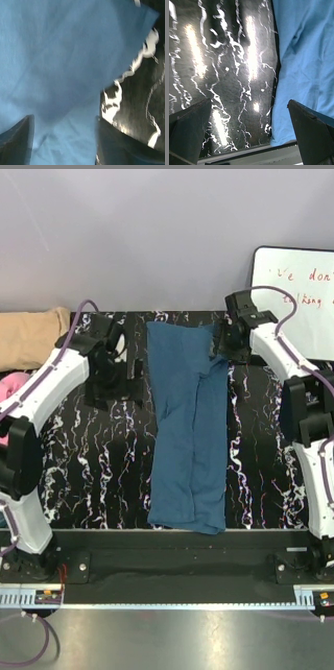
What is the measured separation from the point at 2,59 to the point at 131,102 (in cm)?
13.2

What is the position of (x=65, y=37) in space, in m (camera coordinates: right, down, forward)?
(-0.016, -0.040, 0.167)

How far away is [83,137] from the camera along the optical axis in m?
0.186

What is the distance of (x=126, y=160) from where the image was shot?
0.248 feet

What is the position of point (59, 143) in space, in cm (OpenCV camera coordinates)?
(-2.5, 6.5, 19.4)

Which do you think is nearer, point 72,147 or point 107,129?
point 107,129

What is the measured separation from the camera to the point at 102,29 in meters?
0.161

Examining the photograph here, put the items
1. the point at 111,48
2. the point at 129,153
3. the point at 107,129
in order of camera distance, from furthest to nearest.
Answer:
the point at 111,48 → the point at 107,129 → the point at 129,153

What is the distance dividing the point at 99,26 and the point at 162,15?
47 millimetres

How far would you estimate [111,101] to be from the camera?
0.575 feet

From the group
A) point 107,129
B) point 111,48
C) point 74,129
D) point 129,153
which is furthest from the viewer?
point 74,129

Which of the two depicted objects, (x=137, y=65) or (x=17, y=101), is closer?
(x=137, y=65)

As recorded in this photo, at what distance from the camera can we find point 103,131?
4.75 inches

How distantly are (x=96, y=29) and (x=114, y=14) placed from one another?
18 millimetres

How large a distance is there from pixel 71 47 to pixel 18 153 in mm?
103

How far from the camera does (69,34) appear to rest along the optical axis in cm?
16.6

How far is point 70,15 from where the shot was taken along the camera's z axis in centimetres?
16.2

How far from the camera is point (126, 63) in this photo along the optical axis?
164mm

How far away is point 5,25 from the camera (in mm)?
174

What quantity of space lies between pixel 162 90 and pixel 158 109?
1.7cm

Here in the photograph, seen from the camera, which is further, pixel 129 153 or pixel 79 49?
pixel 79 49

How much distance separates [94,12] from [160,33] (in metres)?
0.055

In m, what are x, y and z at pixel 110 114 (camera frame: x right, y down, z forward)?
(0.026, 0.031, 0.179)
